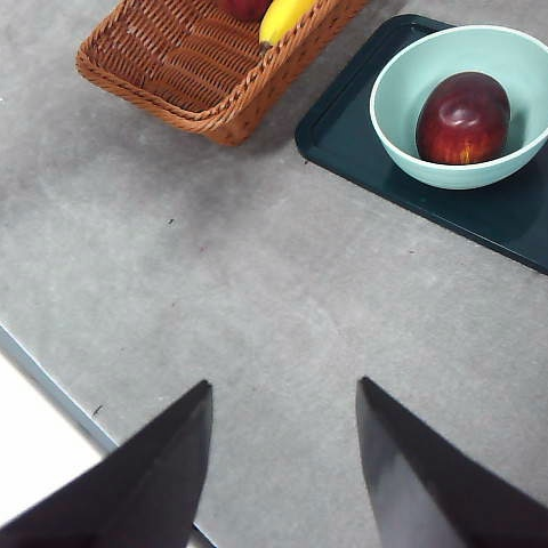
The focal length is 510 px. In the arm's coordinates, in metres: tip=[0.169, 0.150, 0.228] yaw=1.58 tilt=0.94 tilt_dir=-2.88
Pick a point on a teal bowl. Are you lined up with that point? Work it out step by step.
Teal bowl: pixel (505, 54)
Spot straight below the gripper: (393, 500)
Error right in the picture ≈ 0.109 m
Error up in the picture ≈ 0.272 m
Picture right, in the arm's axes = (cos(yaw), sin(yaw)) = (cos(1.58), sin(1.58)) = (-0.009, 1.000)
Picture up, in the arm's axes = (-sin(yaw), cos(yaw)) = (-1.000, -0.009)
Move = error right × picture right + error up × picture up = 0.109 × (-0.009, 1.000) + 0.272 × (-1.000, -0.009) = (-0.273, 0.107) m
Target = tip + move = (0.169, 0.150) + (-0.273, 0.107) = (-0.104, 0.257) m
Distance to move = √((-0.273)² + 0.107²) = 0.293 m
Lined up (within 0.02 m)? 0.293 ≥ 0.02, so no
